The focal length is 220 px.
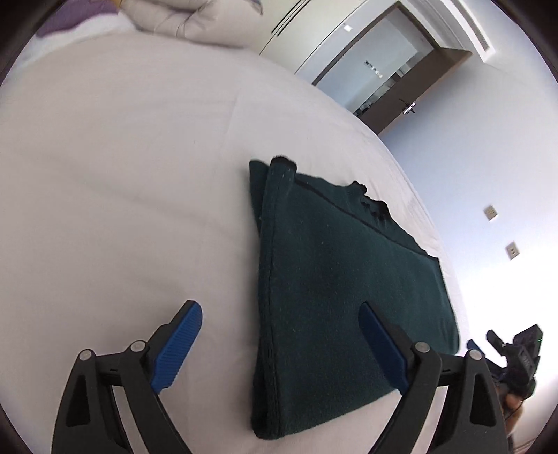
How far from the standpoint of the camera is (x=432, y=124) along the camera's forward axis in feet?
4.641

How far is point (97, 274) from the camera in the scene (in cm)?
9.8

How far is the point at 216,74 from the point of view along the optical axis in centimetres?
37.4

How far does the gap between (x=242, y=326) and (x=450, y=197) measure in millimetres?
1835

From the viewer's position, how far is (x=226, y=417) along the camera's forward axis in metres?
0.097

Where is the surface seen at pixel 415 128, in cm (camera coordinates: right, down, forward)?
(138.6, -112.5, 158.4)

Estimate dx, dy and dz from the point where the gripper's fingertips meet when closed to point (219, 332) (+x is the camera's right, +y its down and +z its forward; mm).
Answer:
(-36, 23, -3)

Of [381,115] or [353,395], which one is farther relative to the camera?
[381,115]

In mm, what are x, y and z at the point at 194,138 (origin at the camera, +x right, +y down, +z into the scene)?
(-92, -116, 210)

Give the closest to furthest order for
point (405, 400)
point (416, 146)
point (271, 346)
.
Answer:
point (405, 400) < point (271, 346) < point (416, 146)

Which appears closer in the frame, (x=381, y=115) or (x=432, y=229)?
(x=432, y=229)

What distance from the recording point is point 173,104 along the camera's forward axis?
8.91 inches

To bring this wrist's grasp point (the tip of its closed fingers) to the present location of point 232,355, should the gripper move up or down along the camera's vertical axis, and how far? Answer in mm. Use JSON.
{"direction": "down", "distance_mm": 38}

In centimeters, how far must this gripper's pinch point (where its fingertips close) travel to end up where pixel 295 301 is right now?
3.7

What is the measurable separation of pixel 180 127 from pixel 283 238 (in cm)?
17.7

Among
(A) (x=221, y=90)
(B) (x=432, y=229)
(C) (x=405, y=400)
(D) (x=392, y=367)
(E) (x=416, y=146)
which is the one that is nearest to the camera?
(C) (x=405, y=400)

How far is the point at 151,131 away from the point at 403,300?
37.3cm

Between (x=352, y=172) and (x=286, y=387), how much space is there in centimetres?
43.3

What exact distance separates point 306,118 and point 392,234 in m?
0.352

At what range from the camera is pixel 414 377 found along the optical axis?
2.11 inches

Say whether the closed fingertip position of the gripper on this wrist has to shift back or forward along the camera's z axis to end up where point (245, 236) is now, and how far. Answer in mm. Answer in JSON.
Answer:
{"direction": "forward", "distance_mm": 50}

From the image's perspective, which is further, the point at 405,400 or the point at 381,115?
the point at 381,115

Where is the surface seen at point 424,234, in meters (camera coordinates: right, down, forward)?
(0.464, -0.024, 0.554)

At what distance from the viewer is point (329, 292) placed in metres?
0.182

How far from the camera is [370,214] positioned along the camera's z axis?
34.3 centimetres

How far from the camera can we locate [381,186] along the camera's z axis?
0.520 metres

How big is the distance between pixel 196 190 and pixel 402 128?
2362mm
